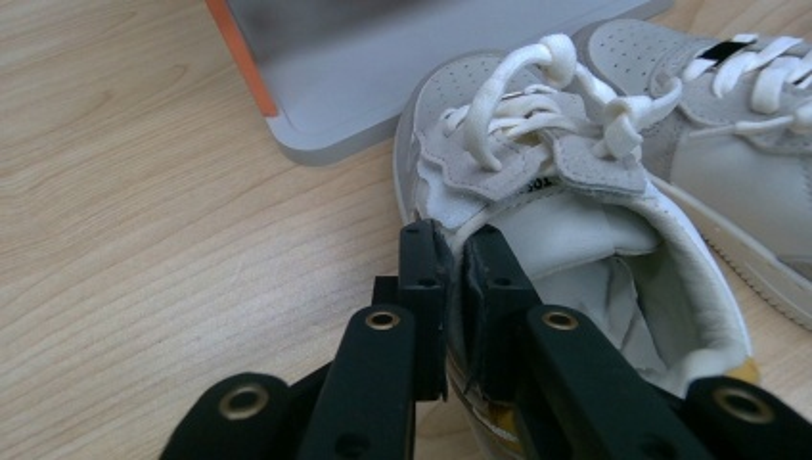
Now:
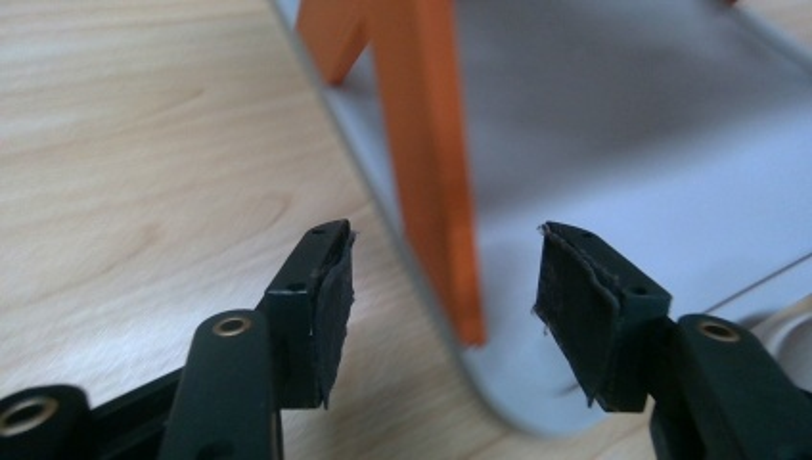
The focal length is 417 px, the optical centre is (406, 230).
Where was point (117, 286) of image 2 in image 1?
[92, 121]
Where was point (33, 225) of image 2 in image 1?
[46, 98]
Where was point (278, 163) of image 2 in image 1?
[182, 48]
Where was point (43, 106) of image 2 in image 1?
[42, 36]
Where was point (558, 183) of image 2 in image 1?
[353, 28]
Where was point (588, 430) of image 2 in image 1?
[348, 159]
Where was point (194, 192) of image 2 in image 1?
[132, 70]
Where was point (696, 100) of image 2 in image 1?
out of view
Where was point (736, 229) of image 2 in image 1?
[473, 38]
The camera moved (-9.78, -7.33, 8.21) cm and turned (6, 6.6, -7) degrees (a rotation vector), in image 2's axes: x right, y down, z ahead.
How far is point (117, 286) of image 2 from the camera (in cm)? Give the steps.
Same point in image 1: (92, 121)
Lens distortion: small
Without the rotation = (92, 121) rotated by (-6, -6.6, 7) degrees = (35, 115)
Shift in y = 115 − 286 = -171 px
Pixels from centre = 115 − 230 = -115 px
Depth = (focal length × move down − pixels from centre × move ahead) / shift = (417 × (-7.33) − (-115) × 8.21) / (-171) = (-3056.61 − (-944.15)) / (-171) = -2112.46 / (-171) = 12.4 cm
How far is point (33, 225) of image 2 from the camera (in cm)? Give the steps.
Same point in image 1: (46, 98)
Lens distortion: small
Without the rotation = (46, 98) rotated by (-6, -6.6, 7) degrees = (-14, 84)
Shift in y = 84 − 225 = -141 px
Pixels from centre = 84 − 230 = -146 px
Depth = (focal length × move down − pixels from centre × move ahead) / shift = (417 × (-7.33) − (-146) × 8.21) / (-141) = (-3056.61 − (-1198.66)) / (-141) = -1857.95 / (-141) = 13.2 cm
